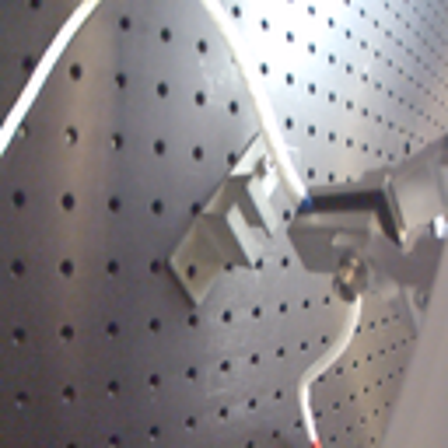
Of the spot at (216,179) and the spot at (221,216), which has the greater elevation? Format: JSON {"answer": "spot at (221,216)"}
